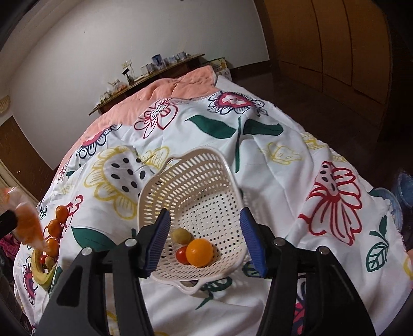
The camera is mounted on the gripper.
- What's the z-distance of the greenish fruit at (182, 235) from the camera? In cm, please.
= 23.6
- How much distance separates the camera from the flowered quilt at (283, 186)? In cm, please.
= 22.1
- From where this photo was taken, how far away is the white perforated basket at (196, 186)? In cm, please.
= 26.4
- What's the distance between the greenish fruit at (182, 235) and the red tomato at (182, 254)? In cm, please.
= 3.2
